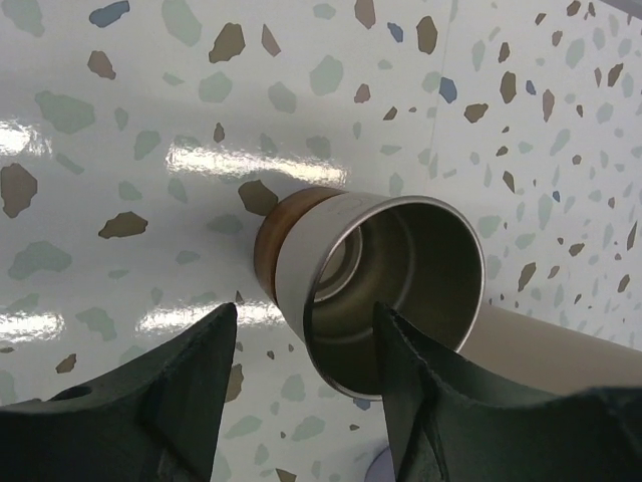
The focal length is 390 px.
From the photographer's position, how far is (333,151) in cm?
20.6

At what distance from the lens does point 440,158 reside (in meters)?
0.238

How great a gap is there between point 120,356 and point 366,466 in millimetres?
182

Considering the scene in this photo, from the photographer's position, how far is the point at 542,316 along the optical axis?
318 mm

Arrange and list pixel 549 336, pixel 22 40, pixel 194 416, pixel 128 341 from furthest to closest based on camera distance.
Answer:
pixel 549 336, pixel 128 341, pixel 22 40, pixel 194 416

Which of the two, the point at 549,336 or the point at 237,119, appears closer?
the point at 237,119

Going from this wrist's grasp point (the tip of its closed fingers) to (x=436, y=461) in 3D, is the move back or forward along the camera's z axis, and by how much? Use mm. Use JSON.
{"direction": "back", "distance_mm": 77}

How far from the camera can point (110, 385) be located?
76 millimetres

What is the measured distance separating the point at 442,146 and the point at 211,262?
5.93 inches

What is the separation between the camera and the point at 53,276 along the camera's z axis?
0.538ft

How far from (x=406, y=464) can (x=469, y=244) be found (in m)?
0.086

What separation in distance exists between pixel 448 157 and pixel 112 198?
18.5cm

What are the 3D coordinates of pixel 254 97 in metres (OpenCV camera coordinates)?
(-0.034, -0.069, 0.183)

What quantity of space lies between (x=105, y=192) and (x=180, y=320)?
6.9 centimetres

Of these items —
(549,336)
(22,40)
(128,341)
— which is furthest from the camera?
(549,336)

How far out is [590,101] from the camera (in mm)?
285

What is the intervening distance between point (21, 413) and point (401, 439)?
0.085 m

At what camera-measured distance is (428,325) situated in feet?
0.566

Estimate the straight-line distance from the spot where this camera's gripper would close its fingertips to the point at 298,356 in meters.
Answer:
0.088

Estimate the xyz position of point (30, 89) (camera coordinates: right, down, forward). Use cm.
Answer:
(-11.3, -5.9, 14.7)

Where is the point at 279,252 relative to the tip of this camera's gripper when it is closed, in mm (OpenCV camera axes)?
(-12, -21, 15)

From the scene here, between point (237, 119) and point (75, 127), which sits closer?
point (75, 127)

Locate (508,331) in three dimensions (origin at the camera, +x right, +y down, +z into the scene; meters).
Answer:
(0.108, 0.053, 0.233)

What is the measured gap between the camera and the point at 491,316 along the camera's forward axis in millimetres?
254

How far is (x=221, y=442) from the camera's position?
21.6cm

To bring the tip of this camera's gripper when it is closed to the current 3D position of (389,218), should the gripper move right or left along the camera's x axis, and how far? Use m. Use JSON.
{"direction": "right", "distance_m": 0.039}

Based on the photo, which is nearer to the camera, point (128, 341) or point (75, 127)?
point (75, 127)
